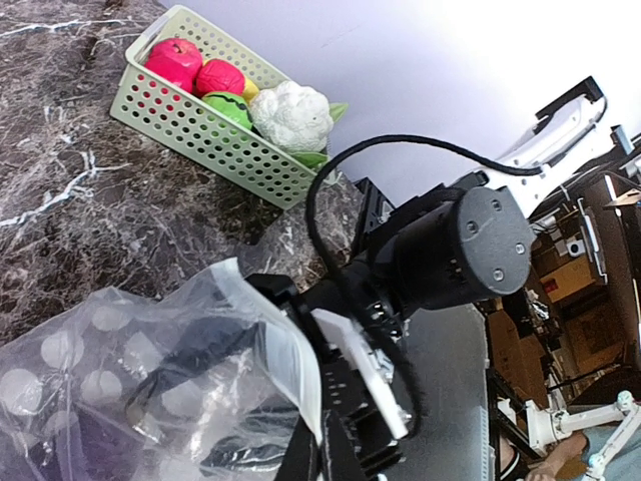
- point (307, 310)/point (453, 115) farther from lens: point (453, 115)
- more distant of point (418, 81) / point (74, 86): point (418, 81)
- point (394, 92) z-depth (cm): 62.5
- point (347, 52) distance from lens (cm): 59.1
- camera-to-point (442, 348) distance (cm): 61.3
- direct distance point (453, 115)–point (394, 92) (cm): 13.0
